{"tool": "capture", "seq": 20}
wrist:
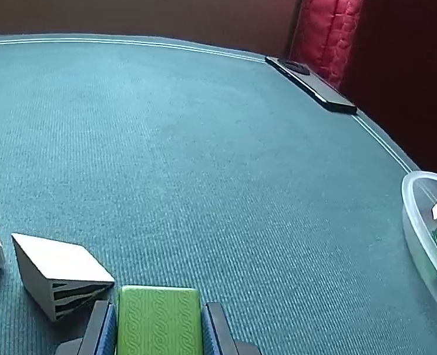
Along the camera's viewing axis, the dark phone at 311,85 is 21 inches out.
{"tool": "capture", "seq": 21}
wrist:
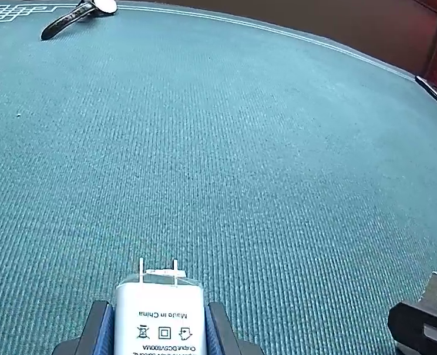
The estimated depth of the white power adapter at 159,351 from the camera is 4 inches.
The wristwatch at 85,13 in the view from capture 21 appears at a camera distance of 13 inches.
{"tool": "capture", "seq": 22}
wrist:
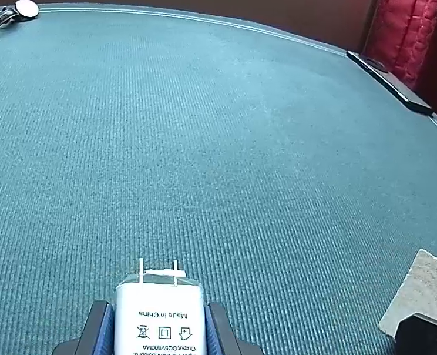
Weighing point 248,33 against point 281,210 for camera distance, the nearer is point 281,210.
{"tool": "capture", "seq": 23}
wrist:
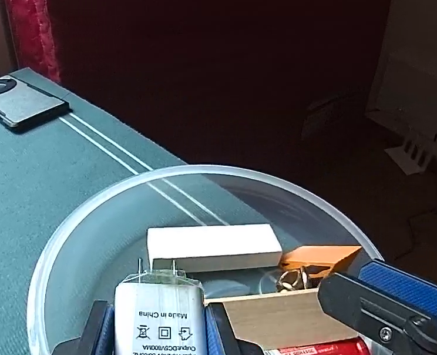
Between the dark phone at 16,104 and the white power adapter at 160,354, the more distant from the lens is the dark phone.
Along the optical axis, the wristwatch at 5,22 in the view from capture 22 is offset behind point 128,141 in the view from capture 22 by 4 inches.
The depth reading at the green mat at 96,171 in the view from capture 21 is 7 inches.
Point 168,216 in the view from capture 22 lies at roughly 7 inches from the camera.
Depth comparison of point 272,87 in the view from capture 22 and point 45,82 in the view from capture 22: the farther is point 272,87 in the view from capture 22.
